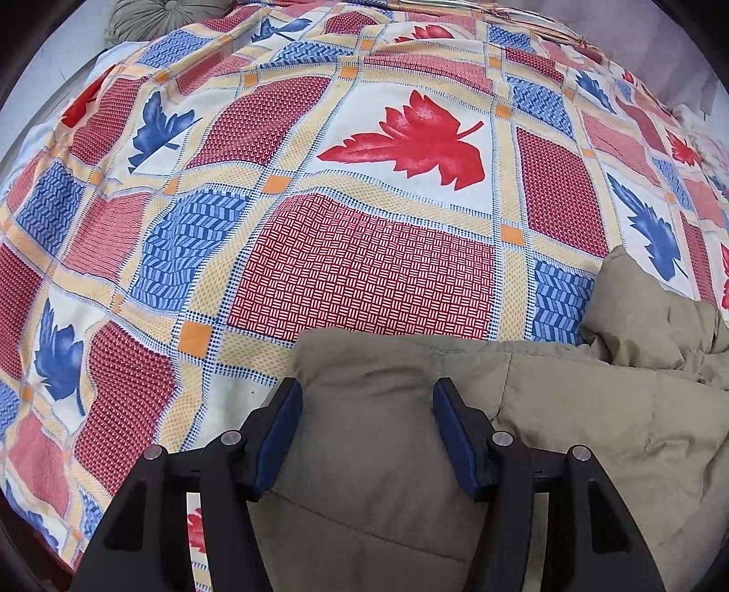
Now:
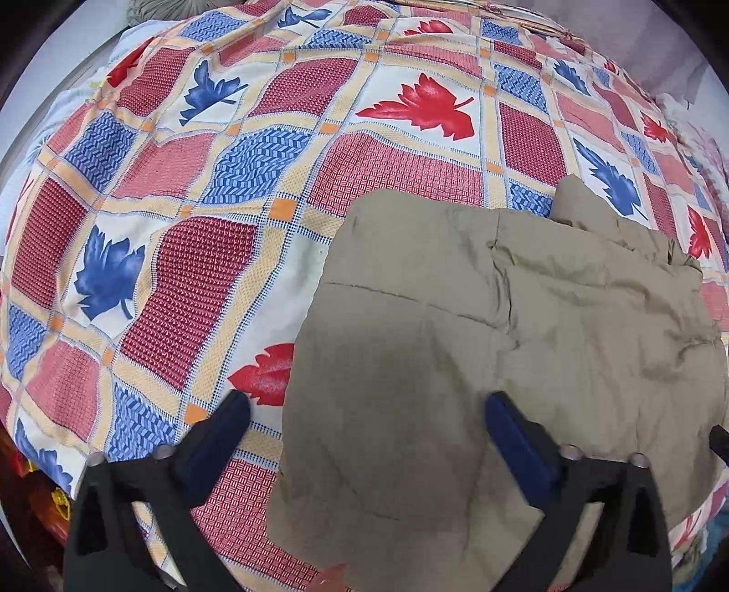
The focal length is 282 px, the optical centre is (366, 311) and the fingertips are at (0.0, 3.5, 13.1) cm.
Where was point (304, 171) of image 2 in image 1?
[224, 273]
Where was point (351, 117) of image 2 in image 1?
[309, 163]
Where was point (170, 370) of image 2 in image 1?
[118, 490]
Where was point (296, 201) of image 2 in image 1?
[211, 327]
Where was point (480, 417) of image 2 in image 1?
out of view
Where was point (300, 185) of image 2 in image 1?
[216, 298]
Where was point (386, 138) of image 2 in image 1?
[353, 197]
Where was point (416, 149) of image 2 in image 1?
[398, 212]
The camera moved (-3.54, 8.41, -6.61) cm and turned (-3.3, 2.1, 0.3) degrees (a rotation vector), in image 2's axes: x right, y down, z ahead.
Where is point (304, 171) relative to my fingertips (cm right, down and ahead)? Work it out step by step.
Same point in image 1: (224, 273)
Lens distortion: large, but it has little effect on this depth
Corrected for the turn = (224, 273) rotated by (3.3, -2.1, -0.3) degrees = (209, 256)
Disparity in x = 209 - 304 = -95 px
Pixels from centre = 209 - 366 = -157 px
Depth = (focal length × move right - pixels from centre × move ahead) / disparity = (282 × (-3.54) - (-157) × (-6.61)) / (-95) = (-998.28 - 1037.77) / (-95) = -2036.05 / (-95) = 21.4 cm
Right of the camera ≈ -5.3 cm
Down from the camera ≈ -11.9 cm
From the fingertips = (right, down, depth) - fingertips = (-5.3, -11.9, 21.4) - (0.0, 3.5, 13.1) = (-5.3, -15.4, 8.3) cm
Between the fingers? no
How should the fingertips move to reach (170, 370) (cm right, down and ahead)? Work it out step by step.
Same point in image 1: (118, 490)
Lens distortion: too large to triangulate
Estimated depth ≈ 18.0 cm
Right of the camera ≈ -15.6 cm
Down from the camera ≈ 4.6 cm
From the fingertips = (right, down, depth) - fingertips = (-15.6, 4.6, 18.0) - (0.0, 3.5, 13.1) = (-15.6, 1.1, 4.9) cm
Between the fingers? no
